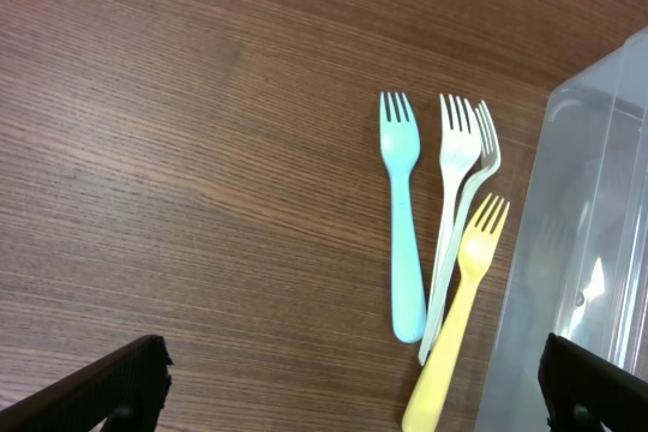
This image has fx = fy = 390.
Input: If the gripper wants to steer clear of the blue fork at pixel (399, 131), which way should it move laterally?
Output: Left.
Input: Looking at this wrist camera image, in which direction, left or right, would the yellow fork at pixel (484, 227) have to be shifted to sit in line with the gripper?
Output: Left.
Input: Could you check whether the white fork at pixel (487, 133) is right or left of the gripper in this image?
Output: Right.
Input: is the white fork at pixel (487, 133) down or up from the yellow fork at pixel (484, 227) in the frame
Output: Up.
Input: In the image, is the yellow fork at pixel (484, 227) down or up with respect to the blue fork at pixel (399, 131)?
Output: Down.
